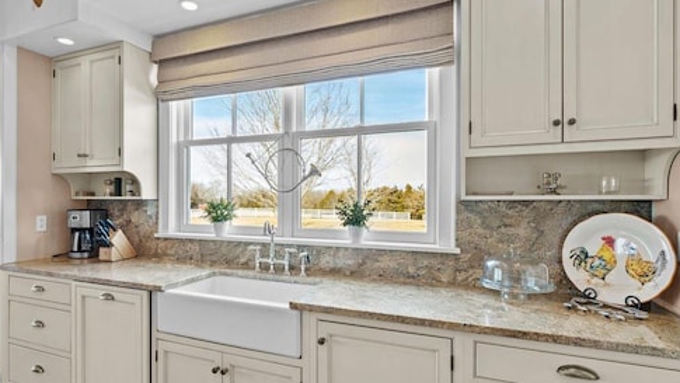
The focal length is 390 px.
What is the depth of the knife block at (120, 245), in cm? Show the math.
Endpoints: (98, 252), (136, 252)
True span ≈ 26.5 cm
Apparent span = 136 - 98 = 38 px
Distance from the camera = focal length × true span / apparent span = 390 × 26.5 / 38 = 272.0 cm
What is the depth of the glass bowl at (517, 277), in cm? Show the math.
Endpoints: (484, 260), (553, 291)
True span ≈ 32.8 cm
Apparent span = √((553 - 484)² + (291 - 260)²) = 76 px
Distance from the camera = focal length × true span / apparent span = 390 × 32.8 / 76 = 168.3 cm
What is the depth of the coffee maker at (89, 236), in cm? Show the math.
Endpoints: (86, 208), (86, 258)
True span ≈ 36.4 cm
Apparent span = 258 - 208 = 50 px
Distance from the camera = focal length × true span / apparent span = 390 × 36.4 / 50 = 283.9 cm
